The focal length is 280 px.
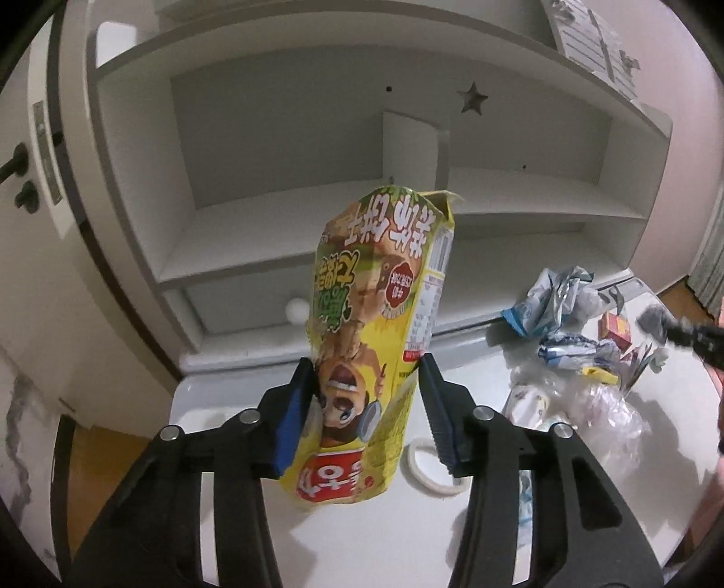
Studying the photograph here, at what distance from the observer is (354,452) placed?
3.66 inches

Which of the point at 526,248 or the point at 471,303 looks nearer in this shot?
the point at 471,303

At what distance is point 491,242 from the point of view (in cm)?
42.1

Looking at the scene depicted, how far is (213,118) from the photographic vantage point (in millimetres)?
236

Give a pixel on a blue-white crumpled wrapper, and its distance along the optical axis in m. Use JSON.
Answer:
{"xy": [548, 301], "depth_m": 0.248}

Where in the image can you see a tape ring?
(430, 466)

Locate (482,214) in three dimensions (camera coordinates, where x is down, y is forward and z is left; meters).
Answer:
(-0.072, 0.224, -0.108)

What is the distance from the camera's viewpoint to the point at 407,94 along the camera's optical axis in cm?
27.0

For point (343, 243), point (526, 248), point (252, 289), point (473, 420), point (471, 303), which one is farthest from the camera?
point (526, 248)

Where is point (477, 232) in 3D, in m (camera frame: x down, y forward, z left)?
(-0.103, 0.424, -0.191)

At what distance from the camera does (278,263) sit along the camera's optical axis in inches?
8.39

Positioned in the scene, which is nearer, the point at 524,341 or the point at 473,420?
the point at 473,420

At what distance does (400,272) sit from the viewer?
9.8cm

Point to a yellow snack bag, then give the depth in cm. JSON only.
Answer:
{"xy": [376, 325], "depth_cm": 9.6}

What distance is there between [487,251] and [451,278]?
0.344 ft

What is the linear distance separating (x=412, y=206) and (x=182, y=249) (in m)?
0.229

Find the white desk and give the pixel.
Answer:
[344,538]

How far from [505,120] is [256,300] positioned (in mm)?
414

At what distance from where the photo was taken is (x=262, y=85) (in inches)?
8.99

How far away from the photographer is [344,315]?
0.098 meters

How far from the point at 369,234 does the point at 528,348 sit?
0.805ft
